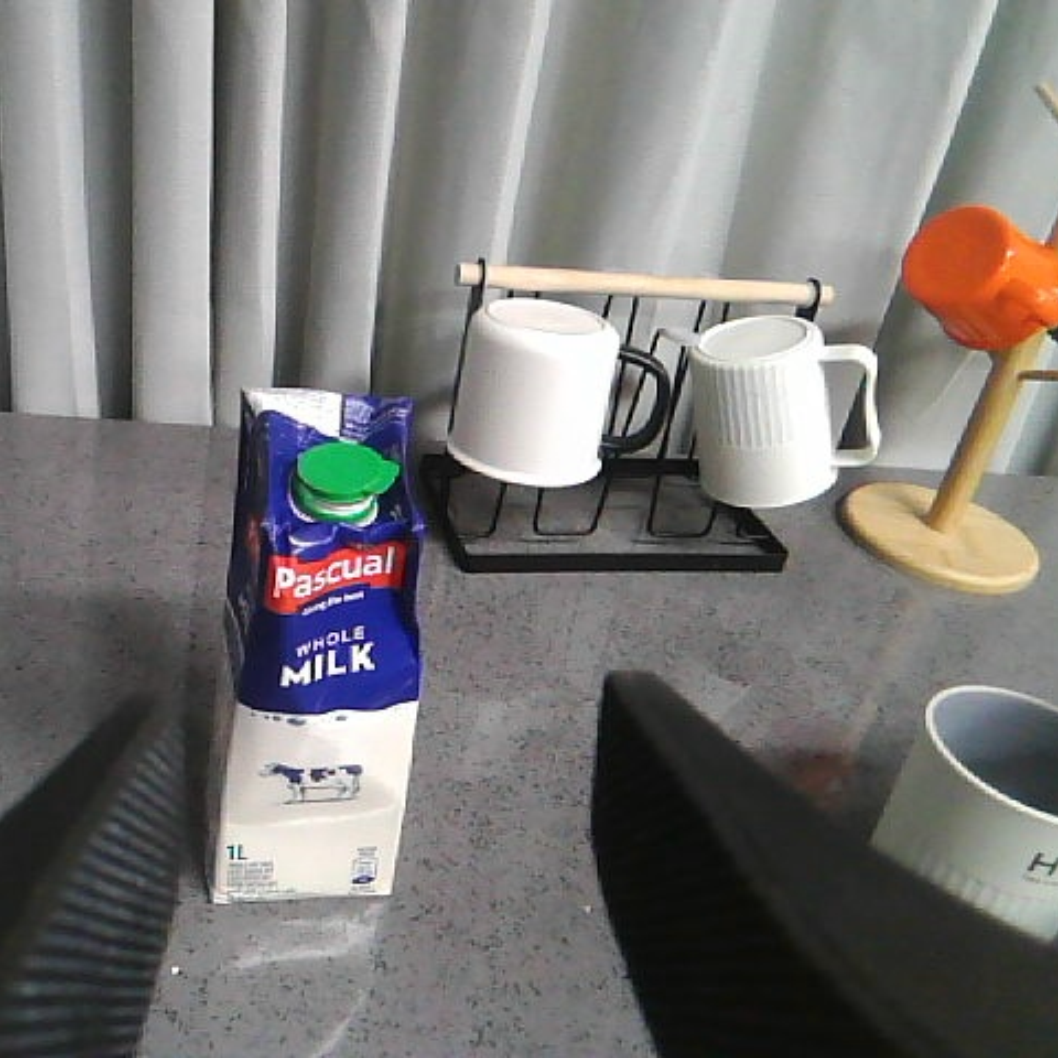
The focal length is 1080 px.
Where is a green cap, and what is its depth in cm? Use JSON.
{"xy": [342, 474], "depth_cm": 37.0}
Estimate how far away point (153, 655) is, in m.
0.57
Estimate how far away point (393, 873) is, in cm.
44.9
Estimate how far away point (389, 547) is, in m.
0.38
